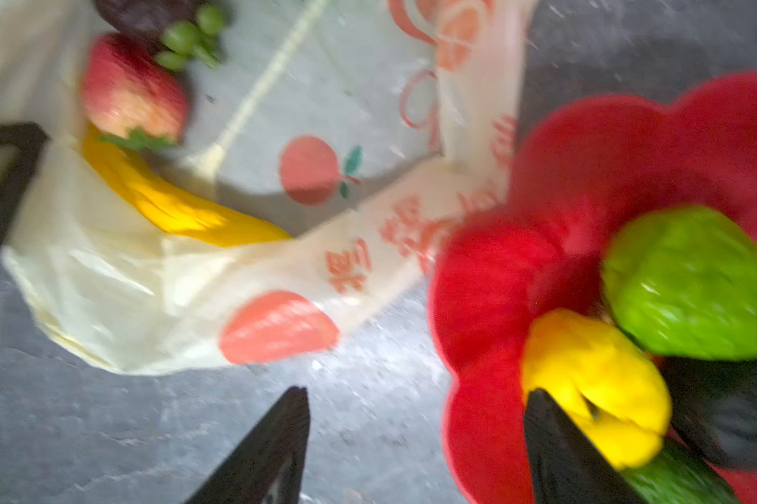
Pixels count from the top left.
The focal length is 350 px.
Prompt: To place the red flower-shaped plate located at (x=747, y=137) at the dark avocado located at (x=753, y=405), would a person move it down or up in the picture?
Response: down

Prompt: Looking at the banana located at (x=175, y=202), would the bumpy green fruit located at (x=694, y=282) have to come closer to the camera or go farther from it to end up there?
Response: farther

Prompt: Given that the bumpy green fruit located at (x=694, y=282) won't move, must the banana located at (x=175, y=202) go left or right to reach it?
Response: right

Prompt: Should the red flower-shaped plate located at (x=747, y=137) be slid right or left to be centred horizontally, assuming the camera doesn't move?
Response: left

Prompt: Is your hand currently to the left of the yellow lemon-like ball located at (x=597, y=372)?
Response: yes

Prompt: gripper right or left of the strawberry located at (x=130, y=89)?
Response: right

